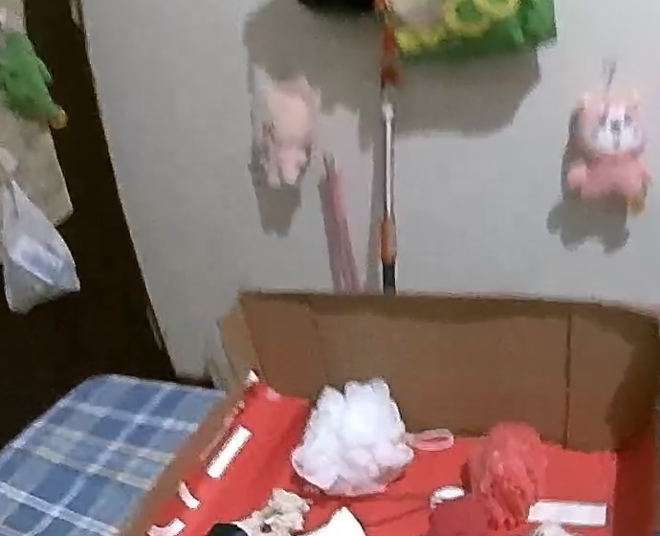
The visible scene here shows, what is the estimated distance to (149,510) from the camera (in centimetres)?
40.1

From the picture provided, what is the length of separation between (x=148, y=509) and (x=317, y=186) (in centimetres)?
118.3

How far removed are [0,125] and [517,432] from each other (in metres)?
1.459

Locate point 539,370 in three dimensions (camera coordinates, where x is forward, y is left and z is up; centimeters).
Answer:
(43.0, -16.1, -7.8)

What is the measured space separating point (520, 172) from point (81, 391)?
3.306 feet

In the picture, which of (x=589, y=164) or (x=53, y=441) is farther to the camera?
(x=589, y=164)

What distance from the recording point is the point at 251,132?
5.031 ft

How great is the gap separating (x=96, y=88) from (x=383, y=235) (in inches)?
42.12

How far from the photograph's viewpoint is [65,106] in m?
1.584

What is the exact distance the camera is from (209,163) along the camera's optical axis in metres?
1.631

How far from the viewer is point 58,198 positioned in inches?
61.48

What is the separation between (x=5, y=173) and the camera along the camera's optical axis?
4.470 ft

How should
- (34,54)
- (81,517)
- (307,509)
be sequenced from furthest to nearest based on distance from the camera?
(34,54) → (81,517) → (307,509)

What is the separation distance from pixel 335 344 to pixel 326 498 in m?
0.130

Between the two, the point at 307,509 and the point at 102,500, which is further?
the point at 102,500

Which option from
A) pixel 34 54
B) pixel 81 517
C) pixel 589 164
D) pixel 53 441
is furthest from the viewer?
pixel 34 54

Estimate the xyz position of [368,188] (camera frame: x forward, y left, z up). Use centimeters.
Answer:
(145.7, -9.1, 19.8)

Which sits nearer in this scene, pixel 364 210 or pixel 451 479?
pixel 451 479

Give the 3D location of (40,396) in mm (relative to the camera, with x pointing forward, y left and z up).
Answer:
(1498, 828, -317)

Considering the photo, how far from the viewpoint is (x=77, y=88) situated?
63.74 inches

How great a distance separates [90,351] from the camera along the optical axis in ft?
5.560

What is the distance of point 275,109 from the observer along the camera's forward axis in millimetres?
1393

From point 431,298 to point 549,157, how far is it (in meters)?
0.923
